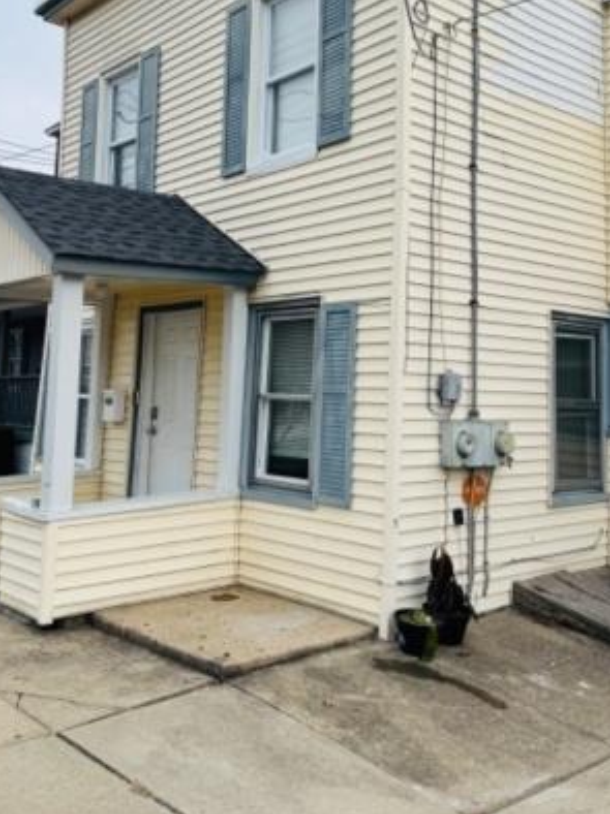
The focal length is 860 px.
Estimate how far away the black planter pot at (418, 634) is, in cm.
539.8
